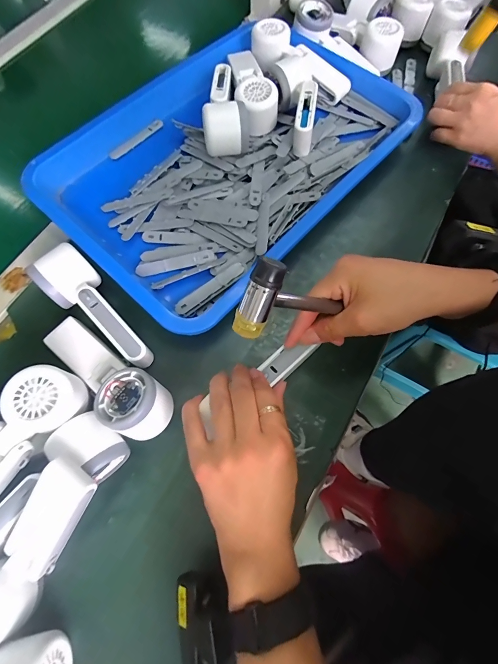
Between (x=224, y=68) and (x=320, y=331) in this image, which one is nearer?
(x=320, y=331)

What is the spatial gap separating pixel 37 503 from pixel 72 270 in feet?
0.73

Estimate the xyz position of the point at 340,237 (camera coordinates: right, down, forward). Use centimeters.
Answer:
(11.9, -12.3, 41.7)

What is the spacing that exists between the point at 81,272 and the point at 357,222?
35.0 centimetres

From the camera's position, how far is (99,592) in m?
0.30

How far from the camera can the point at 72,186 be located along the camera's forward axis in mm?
439

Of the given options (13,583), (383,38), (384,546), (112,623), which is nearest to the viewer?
(13,583)

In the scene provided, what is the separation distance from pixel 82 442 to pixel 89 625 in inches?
6.73

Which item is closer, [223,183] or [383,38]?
[223,183]

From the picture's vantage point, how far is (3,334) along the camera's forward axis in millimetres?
375

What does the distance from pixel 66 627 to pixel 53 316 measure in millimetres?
318

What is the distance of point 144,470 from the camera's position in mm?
328

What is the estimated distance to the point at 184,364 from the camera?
367mm

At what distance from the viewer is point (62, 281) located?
34.1 cm

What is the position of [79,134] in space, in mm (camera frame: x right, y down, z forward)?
(-227, -264, 428)

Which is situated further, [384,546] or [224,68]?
[384,546]

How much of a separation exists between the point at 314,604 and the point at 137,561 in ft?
1.17

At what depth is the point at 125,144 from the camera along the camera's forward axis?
18.18 inches

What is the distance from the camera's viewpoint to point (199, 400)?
299 millimetres

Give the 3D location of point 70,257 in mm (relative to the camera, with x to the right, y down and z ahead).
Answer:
(-194, -80, 346)

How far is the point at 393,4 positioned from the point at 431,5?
0.189ft

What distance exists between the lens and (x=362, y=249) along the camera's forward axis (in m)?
0.42

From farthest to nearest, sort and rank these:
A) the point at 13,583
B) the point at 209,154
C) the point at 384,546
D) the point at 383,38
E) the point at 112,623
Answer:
the point at 384,546 > the point at 383,38 > the point at 209,154 > the point at 112,623 > the point at 13,583
